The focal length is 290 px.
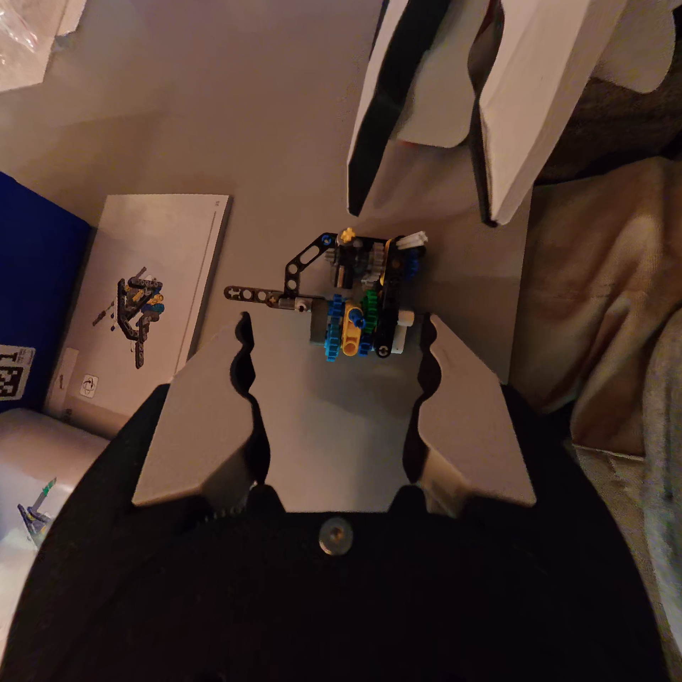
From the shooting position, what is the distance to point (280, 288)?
0.184 metres

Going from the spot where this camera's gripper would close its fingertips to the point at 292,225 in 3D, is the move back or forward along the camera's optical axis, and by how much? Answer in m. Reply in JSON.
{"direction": "forward", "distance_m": 0.036}

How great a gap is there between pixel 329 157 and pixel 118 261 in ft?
0.603

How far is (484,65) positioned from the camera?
160 millimetres

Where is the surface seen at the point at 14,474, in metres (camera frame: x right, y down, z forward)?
(-0.204, 0.084, 0.179)

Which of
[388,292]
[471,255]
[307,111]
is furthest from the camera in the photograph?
[307,111]

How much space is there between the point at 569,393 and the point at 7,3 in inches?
25.66

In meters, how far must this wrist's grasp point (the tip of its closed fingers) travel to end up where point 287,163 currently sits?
0.123

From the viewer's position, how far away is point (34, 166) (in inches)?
11.35

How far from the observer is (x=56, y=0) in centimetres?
32.4

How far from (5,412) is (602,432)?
38.2 centimetres

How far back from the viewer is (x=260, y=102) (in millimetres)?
213

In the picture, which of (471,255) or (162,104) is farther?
(162,104)

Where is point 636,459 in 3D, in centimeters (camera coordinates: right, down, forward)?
(14.4, 5.8, 13.9)

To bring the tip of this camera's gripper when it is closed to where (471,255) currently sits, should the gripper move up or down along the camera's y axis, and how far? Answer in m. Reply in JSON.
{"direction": "up", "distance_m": 0.031}

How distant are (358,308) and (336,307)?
11 mm

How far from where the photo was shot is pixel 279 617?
41 mm

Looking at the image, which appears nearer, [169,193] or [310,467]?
[310,467]

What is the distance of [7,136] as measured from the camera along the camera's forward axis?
313 millimetres

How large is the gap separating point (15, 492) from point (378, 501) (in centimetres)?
23.1

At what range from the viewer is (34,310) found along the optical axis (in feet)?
0.718

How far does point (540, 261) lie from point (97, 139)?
38.8cm

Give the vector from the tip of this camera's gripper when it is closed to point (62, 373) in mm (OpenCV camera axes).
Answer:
(-220, 40, 73)

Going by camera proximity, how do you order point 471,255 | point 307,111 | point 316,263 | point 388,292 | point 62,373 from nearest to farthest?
point 388,292, point 471,255, point 316,263, point 307,111, point 62,373

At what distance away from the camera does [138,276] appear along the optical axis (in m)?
0.219

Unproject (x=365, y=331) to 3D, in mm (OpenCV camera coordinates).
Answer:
(12, -4, 137)

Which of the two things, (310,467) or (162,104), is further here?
(162,104)
